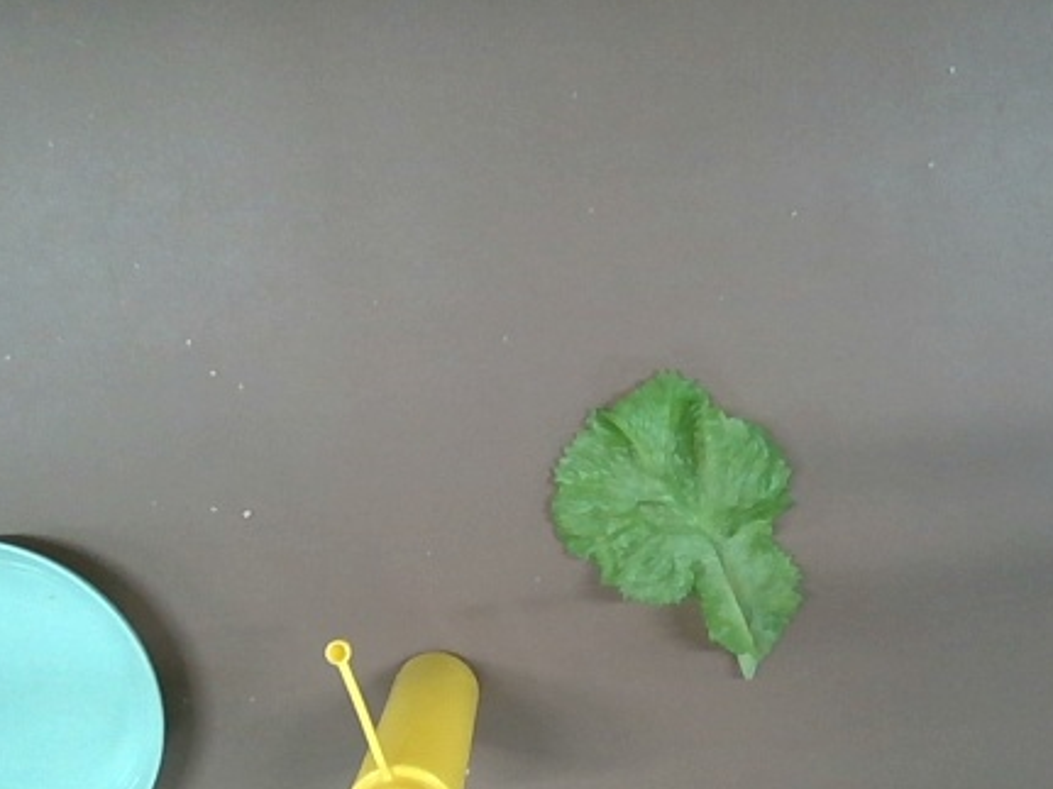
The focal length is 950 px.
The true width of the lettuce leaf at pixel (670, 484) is 15 cm.
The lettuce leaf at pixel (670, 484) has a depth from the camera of 50 cm.
